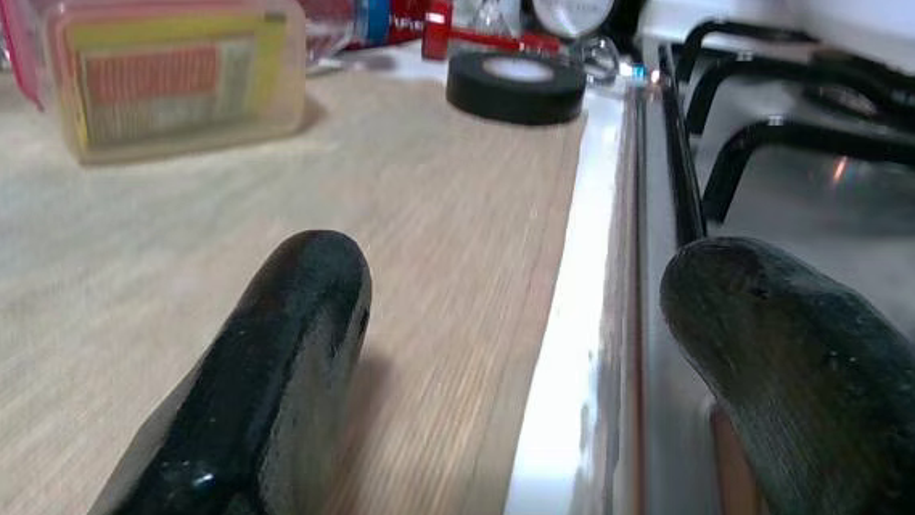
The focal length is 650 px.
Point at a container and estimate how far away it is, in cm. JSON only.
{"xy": [163, 49], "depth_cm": 21.7}
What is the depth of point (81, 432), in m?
0.121
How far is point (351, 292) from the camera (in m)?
0.094
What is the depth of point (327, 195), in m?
0.223
